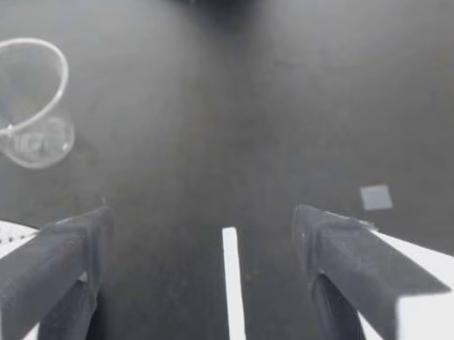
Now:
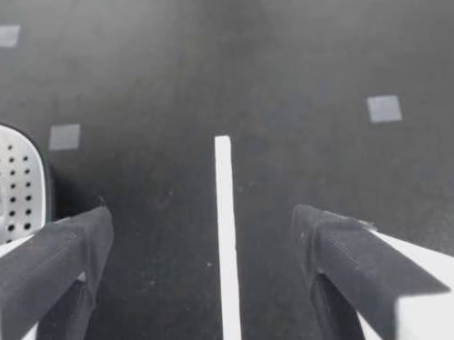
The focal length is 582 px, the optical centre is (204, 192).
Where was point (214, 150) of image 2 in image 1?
[222, 241]
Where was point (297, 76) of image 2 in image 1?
[294, 170]
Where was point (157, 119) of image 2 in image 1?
[169, 214]
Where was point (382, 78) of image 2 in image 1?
[372, 169]
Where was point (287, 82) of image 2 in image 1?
[285, 175]
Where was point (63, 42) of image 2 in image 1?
[82, 146]
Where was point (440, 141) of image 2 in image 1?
[429, 225]
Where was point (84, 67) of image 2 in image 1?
[101, 168]
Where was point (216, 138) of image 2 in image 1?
[224, 230]
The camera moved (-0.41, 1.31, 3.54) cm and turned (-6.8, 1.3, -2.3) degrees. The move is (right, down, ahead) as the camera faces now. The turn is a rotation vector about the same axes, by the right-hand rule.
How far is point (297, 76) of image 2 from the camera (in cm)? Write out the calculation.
In image 1: (294, 170)
Lens distortion: small
Without the rotation = (294, 170) rotated by (6.8, -1.3, 2.3) degrees = (284, 104)
Parallax in y = 104 - 76 = 28 px
Pixels from centre = 104 - 192 = -88 px
Depth = (focal length * move down - pixels from centre * move ahead) / parallax = (582 * 1.31 - (-88) * 3.54) / 28 = (762.42 - (-311.52)) / 28 = 1073.94 / 28 = 38.4 cm
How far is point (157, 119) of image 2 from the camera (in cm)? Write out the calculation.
In image 1: (169, 214)
Lens distortion: small
Without the rotation = (169, 214) rotated by (6.8, -1.3, 2.3) degrees = (156, 143)
Parallax in y = 143 - 119 = 24 px
Pixels from centre = 143 - 192 = -49 px
Depth = (focal length * move down - pixels from centre * move ahead) / parallax = (582 * 1.31 - (-49) * 3.54) / 24 = (762.42 - (-173.46)) / 24 = 935.88 / 24 = 39.0 cm
